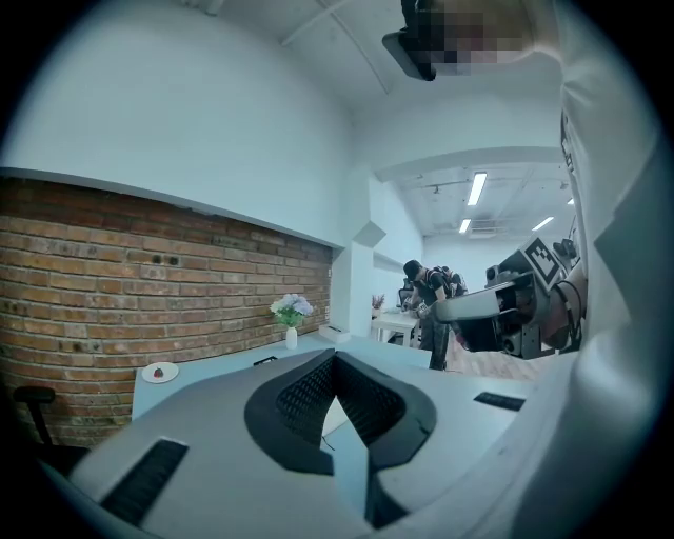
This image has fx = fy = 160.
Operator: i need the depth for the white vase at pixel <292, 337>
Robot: Somewhere near 0.81 m.
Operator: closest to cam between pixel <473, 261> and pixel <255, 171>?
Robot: Closer: pixel <255, 171>
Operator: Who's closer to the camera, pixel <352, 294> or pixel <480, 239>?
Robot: Pixel <352, 294> is closer to the camera.
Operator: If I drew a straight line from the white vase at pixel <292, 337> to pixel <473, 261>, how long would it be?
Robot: ~6.25 m
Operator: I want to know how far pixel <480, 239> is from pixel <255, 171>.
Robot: Straight line: 6.68 m.
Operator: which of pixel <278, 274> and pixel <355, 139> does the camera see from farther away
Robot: Pixel <355, 139> is deeper.
